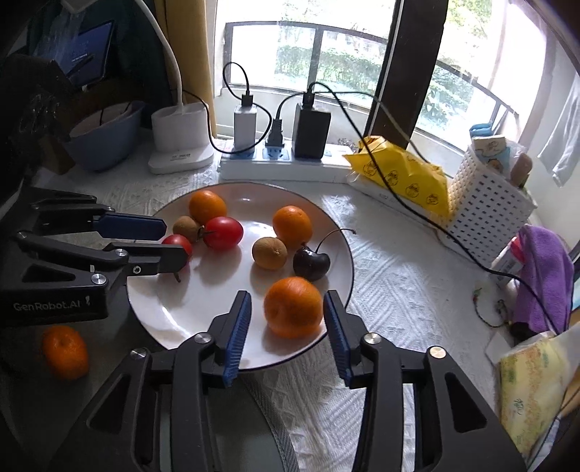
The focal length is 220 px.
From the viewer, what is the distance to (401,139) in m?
0.290

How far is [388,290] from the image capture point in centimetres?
18.4

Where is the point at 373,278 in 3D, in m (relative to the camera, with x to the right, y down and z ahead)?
(0.079, 0.038, 0.192)

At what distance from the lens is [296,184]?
27.8cm

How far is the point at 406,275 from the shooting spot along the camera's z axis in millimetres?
197

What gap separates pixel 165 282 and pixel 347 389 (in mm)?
161

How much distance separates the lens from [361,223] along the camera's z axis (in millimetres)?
240

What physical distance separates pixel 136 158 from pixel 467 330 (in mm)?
502

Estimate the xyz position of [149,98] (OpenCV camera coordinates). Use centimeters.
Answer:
(-26.4, -26.4, 30.7)

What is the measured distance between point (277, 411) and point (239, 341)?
0.075 m

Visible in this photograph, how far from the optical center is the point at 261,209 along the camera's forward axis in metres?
0.220

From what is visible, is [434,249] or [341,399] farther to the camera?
[434,249]

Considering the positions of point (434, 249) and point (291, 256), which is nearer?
point (291, 256)

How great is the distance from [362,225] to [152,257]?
206mm

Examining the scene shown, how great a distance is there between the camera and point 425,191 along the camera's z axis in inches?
8.58

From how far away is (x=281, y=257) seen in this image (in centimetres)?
17.1

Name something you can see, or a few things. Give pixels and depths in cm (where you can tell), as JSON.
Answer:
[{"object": "purple cloth", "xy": [543, 275]}, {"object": "white plate", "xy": [203, 291], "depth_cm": 16.1}, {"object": "white perforated basket", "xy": [486, 196]}, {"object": "dark cherry", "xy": [310, 263], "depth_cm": 16.6}, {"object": "blue bowl", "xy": [104, 134]}, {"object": "tissue pack", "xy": [532, 381]}]
